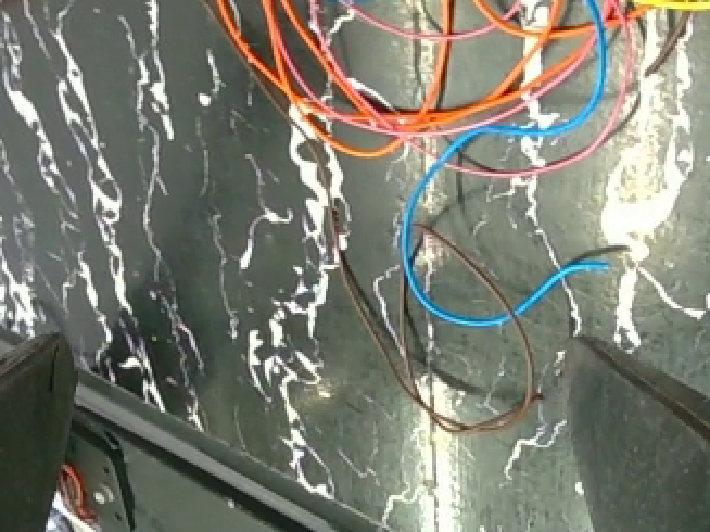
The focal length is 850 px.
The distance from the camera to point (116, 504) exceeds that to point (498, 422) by 9.8 inches.
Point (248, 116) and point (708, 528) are 11.1 inches apart.
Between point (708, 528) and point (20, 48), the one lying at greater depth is point (20, 48).
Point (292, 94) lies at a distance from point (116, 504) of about 14.3 inches.
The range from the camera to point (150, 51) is 14.6 inches.
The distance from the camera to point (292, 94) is 12.8 inches.
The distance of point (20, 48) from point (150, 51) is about 4.5 inches.
